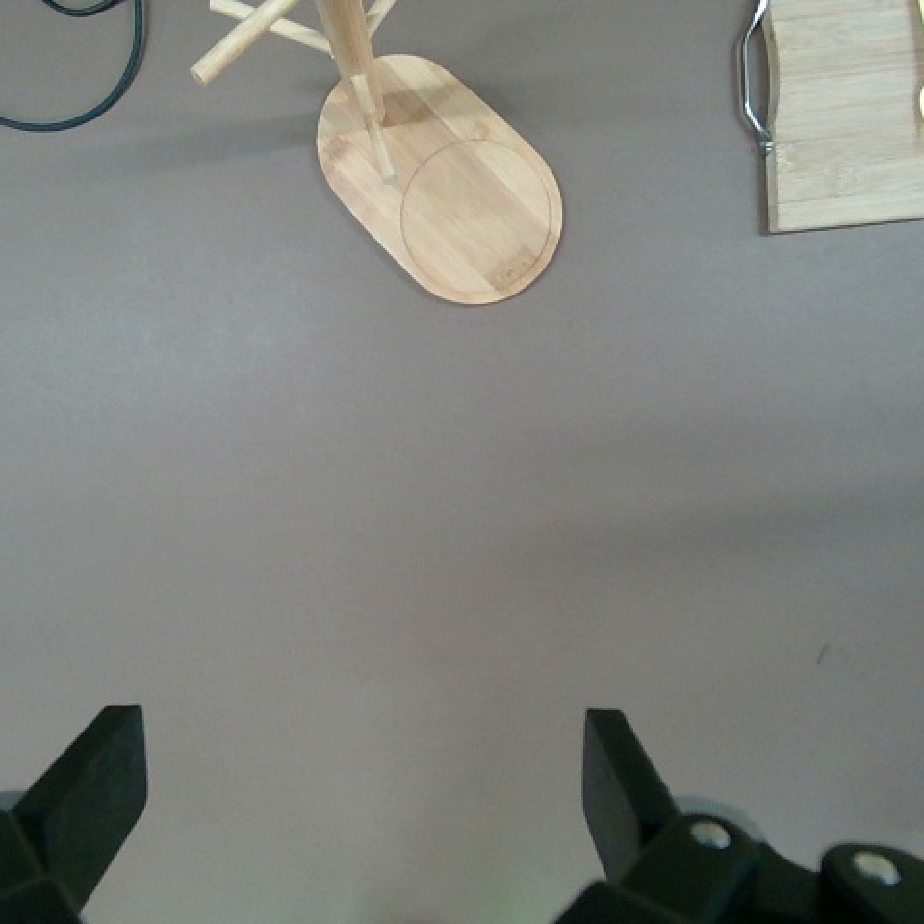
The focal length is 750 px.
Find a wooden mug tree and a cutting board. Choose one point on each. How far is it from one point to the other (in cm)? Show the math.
Wooden mug tree: at (445, 183), depth ≈ 59.1 cm
Cutting board: at (855, 158), depth ≈ 57.3 cm
Gap in the image plane ≈ 31.7 cm
Depth gap = 59.1 − 57.3 = 1.8 cm
Distance = √(gap in the image plane² + depth gap²) = √(31.7² + 1.8²) = 31.8 cm
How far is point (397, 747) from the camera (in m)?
0.67
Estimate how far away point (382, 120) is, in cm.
58.1
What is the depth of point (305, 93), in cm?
59.5
